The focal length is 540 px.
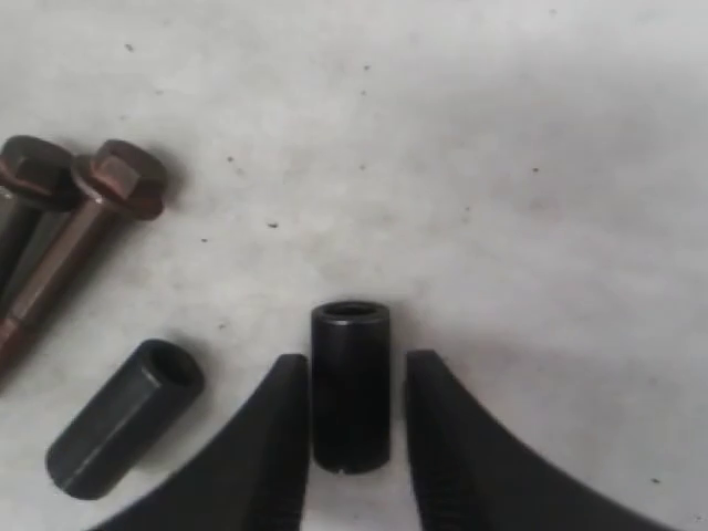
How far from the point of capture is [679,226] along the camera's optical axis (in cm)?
12.4

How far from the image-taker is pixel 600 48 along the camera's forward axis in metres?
0.120

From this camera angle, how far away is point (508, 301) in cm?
12.7

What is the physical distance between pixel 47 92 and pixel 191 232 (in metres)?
0.046

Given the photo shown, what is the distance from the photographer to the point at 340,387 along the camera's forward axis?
106mm

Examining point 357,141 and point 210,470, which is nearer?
point 210,470

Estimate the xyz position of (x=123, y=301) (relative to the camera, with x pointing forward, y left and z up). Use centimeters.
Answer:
(13.1, 5.6, -1.4)

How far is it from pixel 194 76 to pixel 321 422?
0.267ft

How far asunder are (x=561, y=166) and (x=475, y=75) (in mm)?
28

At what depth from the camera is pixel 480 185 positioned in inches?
4.91

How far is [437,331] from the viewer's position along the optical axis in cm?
12.9

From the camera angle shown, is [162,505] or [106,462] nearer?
[162,505]

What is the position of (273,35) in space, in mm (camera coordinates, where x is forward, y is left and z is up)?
(123, 18, 46)

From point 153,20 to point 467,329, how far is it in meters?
0.101

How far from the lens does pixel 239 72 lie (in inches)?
4.90

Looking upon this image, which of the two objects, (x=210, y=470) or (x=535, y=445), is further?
(x=535, y=445)

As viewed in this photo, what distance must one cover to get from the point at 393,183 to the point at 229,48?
0.048m

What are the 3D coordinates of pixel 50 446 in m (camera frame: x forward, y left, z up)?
(0.124, 0.069, -0.047)

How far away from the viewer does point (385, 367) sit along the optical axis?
0.109m

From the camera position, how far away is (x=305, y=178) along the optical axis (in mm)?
126

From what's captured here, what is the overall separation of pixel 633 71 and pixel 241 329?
10.7 cm
